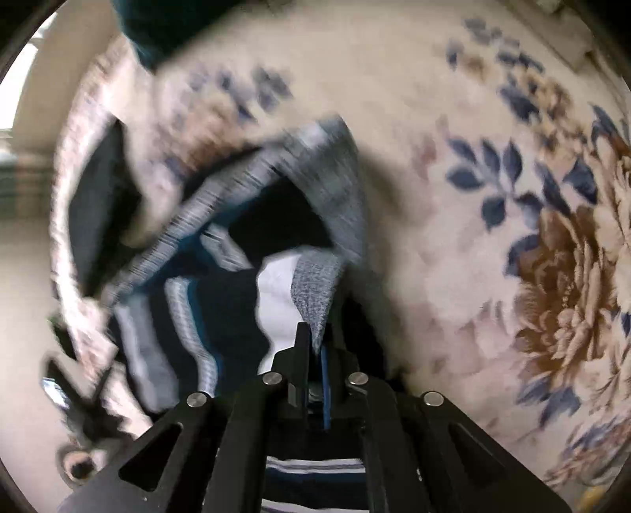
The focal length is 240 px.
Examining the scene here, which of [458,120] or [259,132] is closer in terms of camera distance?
[458,120]

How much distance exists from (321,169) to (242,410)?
0.145 metres

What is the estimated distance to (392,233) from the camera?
17.5cm

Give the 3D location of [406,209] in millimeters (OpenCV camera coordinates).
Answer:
(69, -43, 170)

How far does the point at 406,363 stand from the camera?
0.178 metres

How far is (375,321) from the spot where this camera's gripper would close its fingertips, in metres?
0.064

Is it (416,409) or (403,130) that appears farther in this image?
(403,130)

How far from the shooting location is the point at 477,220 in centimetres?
15.0

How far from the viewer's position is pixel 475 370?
0.155 m

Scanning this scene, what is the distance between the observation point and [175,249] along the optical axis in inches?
9.60

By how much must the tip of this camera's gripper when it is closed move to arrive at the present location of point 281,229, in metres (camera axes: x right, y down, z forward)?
(-0.026, -0.067, 0.062)

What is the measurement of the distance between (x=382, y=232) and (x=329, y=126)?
86 millimetres

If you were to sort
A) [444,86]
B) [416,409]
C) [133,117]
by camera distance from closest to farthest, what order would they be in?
[416,409], [444,86], [133,117]

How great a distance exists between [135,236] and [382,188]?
0.352 meters

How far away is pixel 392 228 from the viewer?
0.175m

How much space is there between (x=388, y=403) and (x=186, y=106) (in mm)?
366

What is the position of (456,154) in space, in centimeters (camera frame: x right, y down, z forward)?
(10.9, -8.6, 14.9)

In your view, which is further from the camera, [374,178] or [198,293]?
[198,293]

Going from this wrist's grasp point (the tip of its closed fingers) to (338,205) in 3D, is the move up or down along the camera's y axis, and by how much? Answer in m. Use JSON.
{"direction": "up", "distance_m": 0.078}

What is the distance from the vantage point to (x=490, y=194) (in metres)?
0.143

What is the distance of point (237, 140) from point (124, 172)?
0.228 meters

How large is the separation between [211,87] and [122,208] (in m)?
0.213

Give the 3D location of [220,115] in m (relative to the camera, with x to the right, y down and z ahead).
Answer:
(-0.104, -0.170, 0.221)

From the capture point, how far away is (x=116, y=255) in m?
0.313

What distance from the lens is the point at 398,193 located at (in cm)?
17.0

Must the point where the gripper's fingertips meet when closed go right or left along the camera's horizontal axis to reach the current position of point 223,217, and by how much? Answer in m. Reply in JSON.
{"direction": "left", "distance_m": 0.082}

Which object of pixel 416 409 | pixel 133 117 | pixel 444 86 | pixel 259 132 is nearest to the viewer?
pixel 416 409
